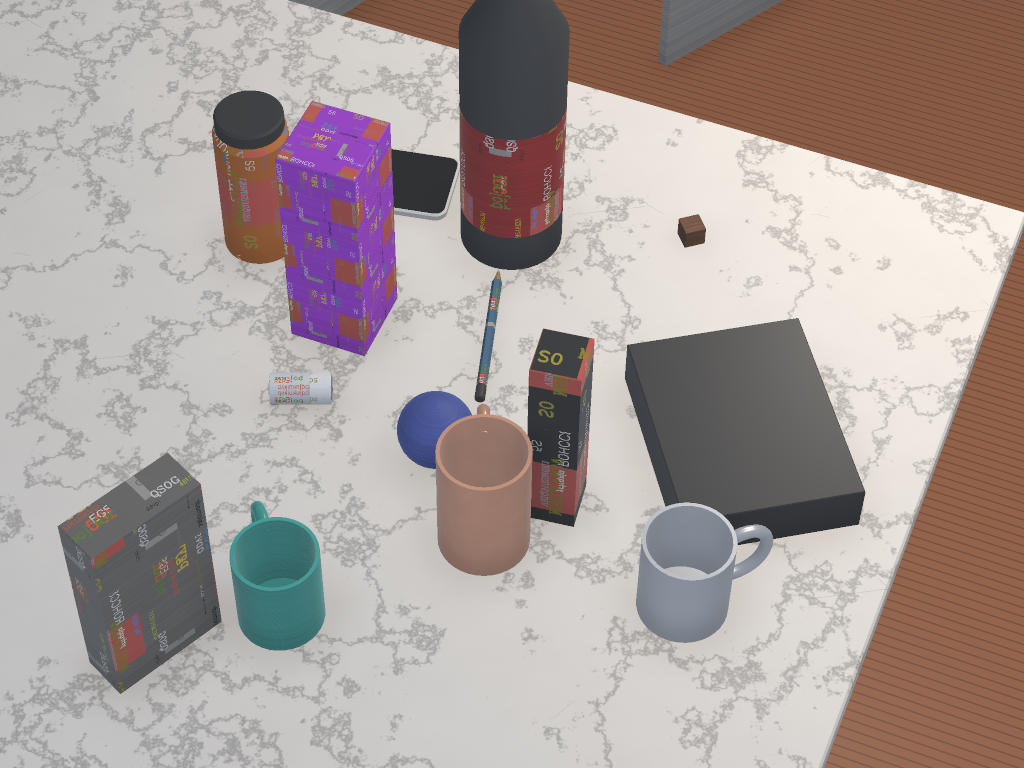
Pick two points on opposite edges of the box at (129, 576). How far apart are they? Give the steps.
Real size ~ 10.4 cm
Opposite edges: (73, 590), (211, 557)
Apparent size = sqrt((211 - 73)**2 + (590 - 557)**2) = 142 px
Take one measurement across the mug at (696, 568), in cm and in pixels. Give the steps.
Real size ~ 10.4 cm
Opposite edges: (672, 640), (717, 511)
Apparent size = sqrt((717 - 672)**2 + (640 - 511)**2) = 137 px
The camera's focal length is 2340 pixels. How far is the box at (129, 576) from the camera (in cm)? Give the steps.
Depth = focal length * real size / apparent size = 2340 * 10.4 / 142 = 171.4 cm
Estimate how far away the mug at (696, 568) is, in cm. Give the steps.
Depth = focal length * real size / apparent size = 2340 * 10.4 / 137 = 177.6 cm
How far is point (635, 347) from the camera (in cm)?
189.5
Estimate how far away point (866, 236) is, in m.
2.036
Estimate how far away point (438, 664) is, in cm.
175.3
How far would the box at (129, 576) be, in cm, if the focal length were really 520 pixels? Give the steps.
Depth = focal length * real size / apparent size = 520 * 10.4 / 142 = 38.1 cm
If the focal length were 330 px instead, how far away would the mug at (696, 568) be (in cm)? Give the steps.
Depth = focal length * real size / apparent size = 330 * 10.4 / 137 = 25.1 cm
